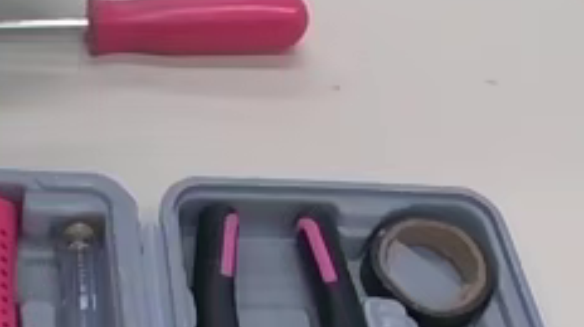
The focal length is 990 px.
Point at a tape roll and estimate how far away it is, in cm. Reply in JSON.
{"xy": [409, 235], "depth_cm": 33.2}
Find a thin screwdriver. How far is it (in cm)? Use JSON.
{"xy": [185, 21], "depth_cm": 36.9}
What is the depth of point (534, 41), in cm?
43.2
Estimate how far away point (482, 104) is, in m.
0.40
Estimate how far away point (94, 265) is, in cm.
29.9
